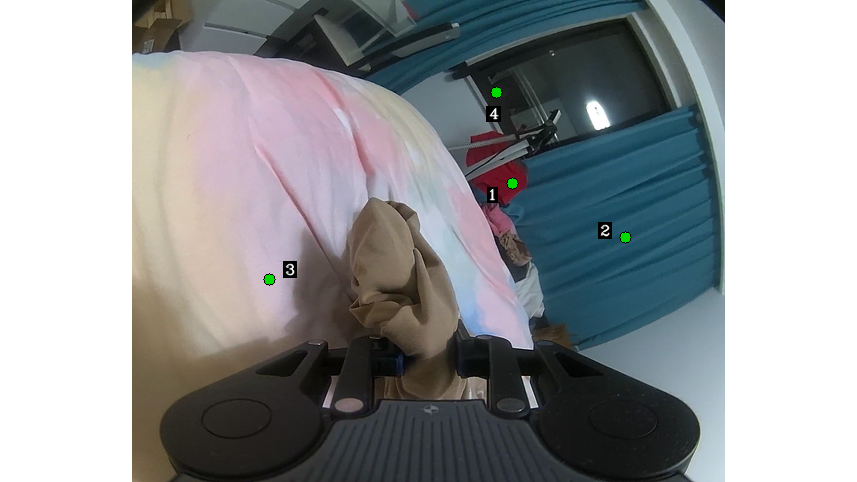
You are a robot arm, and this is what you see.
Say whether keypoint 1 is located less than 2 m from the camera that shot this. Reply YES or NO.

YES

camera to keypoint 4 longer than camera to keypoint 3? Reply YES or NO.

YES

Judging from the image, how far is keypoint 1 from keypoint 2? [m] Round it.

1.0 m

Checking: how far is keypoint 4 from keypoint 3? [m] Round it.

1.9 m

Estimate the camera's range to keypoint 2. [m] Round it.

1.6 m

